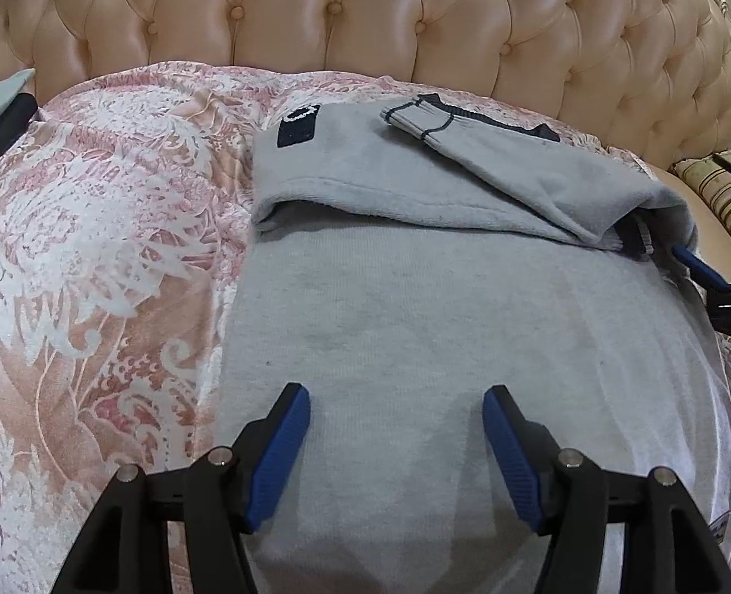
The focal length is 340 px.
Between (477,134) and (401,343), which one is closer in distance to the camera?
(401,343)

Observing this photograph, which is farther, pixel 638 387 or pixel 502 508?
pixel 638 387

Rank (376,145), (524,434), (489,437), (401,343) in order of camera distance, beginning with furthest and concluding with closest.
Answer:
(376,145) > (401,343) > (489,437) > (524,434)

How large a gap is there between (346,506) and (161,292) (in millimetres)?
130

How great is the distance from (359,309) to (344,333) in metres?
0.013

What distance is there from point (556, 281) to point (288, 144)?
17.9 centimetres

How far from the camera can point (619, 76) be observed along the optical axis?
37.1cm

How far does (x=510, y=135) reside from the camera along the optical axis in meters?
0.212

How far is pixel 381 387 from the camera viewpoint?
122 mm

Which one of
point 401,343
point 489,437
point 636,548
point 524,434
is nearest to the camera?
point 636,548

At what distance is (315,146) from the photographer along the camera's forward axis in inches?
7.64

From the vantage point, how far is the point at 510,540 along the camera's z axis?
0.087m

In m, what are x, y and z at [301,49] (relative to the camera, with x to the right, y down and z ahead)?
(-0.092, -0.326, 0.360)

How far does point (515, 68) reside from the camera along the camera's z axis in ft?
1.290

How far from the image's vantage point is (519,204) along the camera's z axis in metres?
0.187

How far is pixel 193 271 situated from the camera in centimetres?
16.3

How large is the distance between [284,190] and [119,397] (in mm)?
124

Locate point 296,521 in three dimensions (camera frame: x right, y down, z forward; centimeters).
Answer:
(-2.4, 7.2, 9.2)

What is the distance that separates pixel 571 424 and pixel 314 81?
0.388 metres

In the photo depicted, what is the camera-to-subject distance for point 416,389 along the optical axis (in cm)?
12.1

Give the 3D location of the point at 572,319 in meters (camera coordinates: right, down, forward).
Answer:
(0.098, 0.010, 0.142)

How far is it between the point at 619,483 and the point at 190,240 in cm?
21.1

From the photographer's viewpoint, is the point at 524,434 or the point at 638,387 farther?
the point at 638,387
